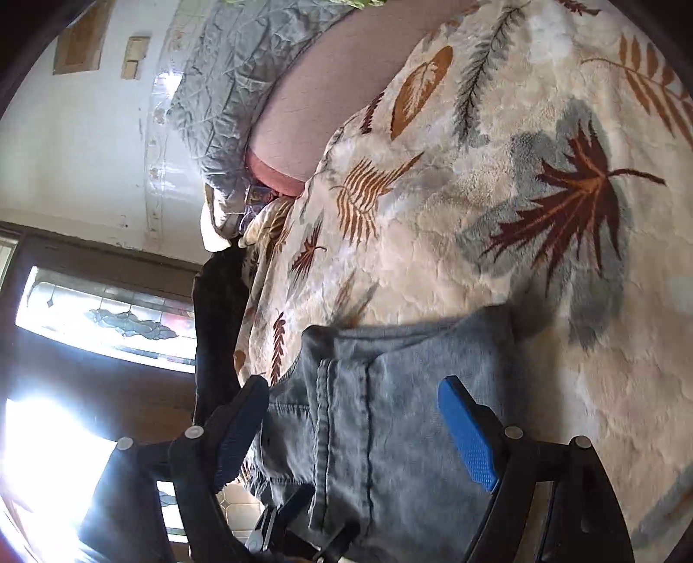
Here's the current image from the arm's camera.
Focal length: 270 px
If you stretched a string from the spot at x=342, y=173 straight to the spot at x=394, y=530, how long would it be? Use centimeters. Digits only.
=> 43.6
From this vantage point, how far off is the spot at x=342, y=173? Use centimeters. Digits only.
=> 37.6
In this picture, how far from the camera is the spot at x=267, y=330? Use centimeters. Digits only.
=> 52.9
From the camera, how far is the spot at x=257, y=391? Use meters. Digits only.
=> 0.104
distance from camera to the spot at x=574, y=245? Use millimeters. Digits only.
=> 102
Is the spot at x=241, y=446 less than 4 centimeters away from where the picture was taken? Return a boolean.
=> False
